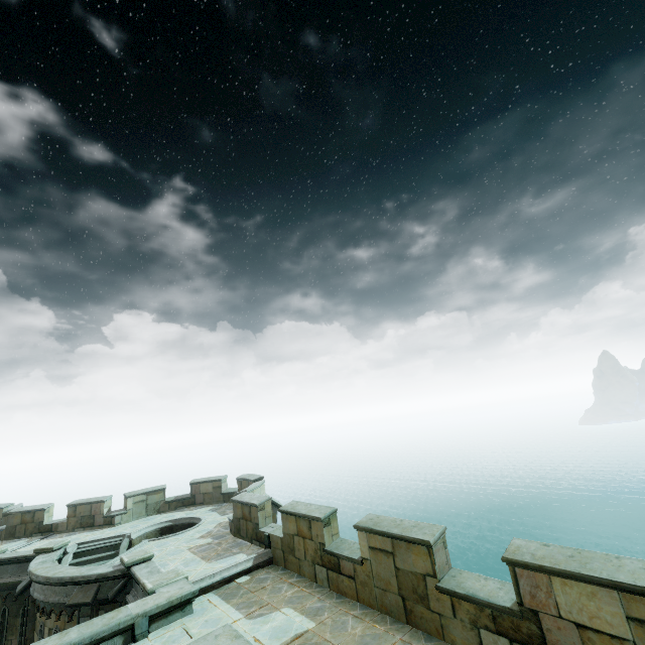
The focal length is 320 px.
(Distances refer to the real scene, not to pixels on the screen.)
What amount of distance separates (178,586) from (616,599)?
10.1 meters

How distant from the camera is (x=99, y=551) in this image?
1529 centimetres

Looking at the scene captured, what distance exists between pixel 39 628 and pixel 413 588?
14.3 m

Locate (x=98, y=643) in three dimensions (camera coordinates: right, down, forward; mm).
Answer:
(-5193, 7434, 7469)

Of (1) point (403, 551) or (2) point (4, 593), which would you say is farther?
(2) point (4, 593)

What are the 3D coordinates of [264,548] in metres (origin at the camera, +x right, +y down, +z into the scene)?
(-2.11, 8.22, 11.72)

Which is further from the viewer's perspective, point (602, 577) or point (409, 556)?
point (409, 556)

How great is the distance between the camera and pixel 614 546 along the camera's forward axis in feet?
196

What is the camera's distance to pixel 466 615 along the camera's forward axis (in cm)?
618

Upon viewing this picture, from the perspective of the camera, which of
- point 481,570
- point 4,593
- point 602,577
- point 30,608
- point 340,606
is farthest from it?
point 481,570

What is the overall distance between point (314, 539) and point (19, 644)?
15261mm

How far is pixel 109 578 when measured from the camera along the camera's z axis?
1127cm

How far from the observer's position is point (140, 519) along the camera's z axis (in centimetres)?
1897

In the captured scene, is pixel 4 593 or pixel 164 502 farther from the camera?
pixel 164 502

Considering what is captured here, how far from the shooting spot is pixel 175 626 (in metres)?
8.27

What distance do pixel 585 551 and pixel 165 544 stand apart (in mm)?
14993

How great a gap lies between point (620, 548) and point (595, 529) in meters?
6.63

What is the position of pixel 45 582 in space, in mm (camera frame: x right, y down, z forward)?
(-10006, 9386, 11664)

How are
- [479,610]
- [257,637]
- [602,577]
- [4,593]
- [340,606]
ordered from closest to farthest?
[602,577], [479,610], [257,637], [340,606], [4,593]

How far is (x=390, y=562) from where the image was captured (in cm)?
757

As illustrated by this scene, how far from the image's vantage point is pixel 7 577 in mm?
14406

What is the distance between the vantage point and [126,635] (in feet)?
25.7

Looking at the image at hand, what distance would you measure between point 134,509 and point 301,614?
1569cm
